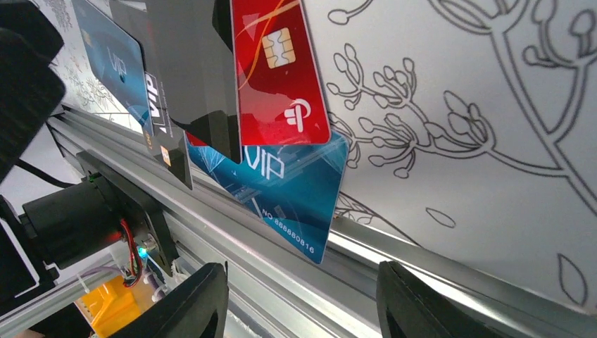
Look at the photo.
Looking at this photo, is the point at <572, 182> or the point at <41, 289> farther from where the picture was taken?
The point at <41, 289>.
Looking at this photo, is the point at <505, 265> or the point at <357, 322> farther from where the picture was taken?
The point at <357, 322>.
Looking at this photo, is the point at <13, 153> or the point at <389, 285> farther from where the picture was taken?
The point at <389, 285>.
The point at <319, 291> is how far from the camera? A rough figure will do.
12 cm.
